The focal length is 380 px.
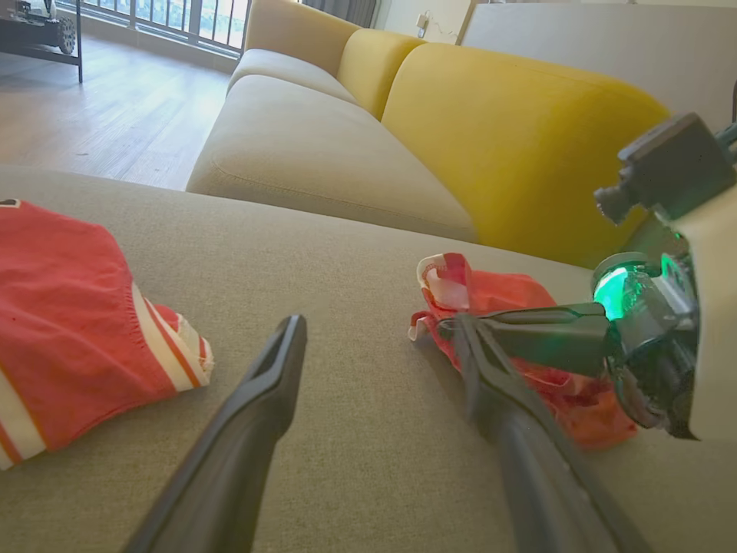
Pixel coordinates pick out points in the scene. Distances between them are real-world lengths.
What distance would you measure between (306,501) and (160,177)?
1.303 metres

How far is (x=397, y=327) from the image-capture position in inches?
12.51

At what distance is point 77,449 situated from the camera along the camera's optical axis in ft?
0.580

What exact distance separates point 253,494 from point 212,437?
13 millimetres

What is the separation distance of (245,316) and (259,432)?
215mm

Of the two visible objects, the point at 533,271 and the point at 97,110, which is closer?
the point at 533,271

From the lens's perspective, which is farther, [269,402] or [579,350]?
[579,350]

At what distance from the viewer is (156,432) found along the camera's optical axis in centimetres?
19.4

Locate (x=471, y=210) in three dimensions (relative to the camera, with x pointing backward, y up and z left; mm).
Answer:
(-841, 149, -232)

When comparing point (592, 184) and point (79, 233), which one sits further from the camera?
point (592, 184)

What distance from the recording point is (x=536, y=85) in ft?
2.434

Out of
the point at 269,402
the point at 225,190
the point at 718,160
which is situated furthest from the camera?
the point at 225,190

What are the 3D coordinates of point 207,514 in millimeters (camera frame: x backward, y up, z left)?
(-55, -35, 24)

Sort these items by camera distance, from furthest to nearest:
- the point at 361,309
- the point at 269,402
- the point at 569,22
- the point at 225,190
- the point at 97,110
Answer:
the point at 97,110 > the point at 569,22 > the point at 225,190 > the point at 361,309 > the point at 269,402

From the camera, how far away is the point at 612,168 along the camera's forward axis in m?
0.680

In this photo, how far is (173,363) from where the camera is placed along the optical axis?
0.199m

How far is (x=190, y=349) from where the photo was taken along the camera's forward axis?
0.699 ft

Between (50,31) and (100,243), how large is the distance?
245.8 centimetres

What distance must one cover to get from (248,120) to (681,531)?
3.007 ft

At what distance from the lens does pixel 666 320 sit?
6.35 inches

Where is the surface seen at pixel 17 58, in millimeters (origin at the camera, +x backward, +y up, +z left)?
(-1748, 1070, 1730)

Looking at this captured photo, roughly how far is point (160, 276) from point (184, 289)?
2.5 cm

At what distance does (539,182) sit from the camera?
2.299 feet
